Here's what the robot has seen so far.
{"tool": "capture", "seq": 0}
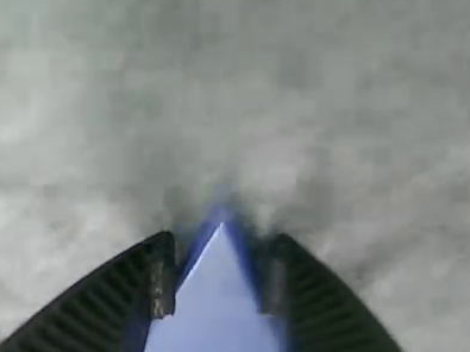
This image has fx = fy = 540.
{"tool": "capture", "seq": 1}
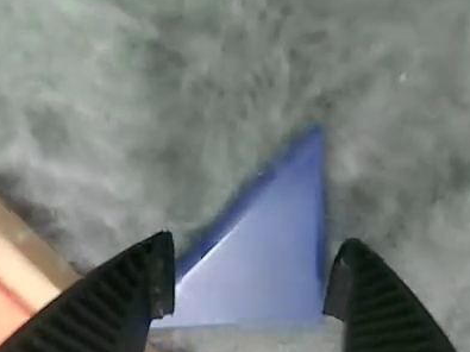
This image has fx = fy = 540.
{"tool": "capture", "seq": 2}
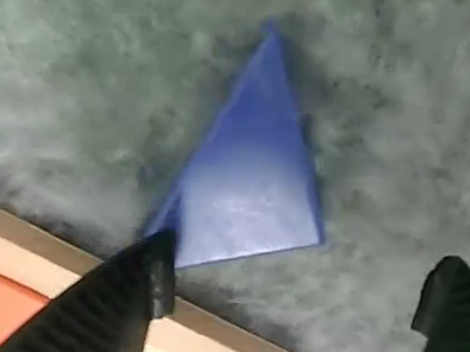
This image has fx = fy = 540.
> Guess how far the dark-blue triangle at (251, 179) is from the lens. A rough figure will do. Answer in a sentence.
The camera sees the dark-blue triangle at (251, 179) at a depth of 5 inches.
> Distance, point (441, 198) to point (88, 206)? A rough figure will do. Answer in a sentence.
The direct distance between point (441, 198) and point (88, 206) works out to 3 inches.
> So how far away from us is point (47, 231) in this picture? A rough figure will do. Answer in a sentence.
The distance between the camera and point (47, 231) comes out to 5 inches.
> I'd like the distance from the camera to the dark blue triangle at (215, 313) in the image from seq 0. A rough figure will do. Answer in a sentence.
The range from the camera to the dark blue triangle at (215, 313) in the image from seq 0 is 5 inches.
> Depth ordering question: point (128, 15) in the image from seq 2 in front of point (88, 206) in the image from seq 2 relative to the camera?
Yes.
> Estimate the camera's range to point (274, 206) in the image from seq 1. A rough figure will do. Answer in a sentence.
Relative to the camera, point (274, 206) in the image from seq 1 sits at a depth of 5 inches.
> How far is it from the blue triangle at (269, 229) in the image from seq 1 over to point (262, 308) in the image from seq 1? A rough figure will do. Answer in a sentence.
The blue triangle at (269, 229) in the image from seq 1 and point (262, 308) in the image from seq 1 sit about 1 inch from each other.
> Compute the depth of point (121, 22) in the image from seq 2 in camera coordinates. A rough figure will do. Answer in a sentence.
Point (121, 22) in the image from seq 2 appears at a camera distance of 4 inches.
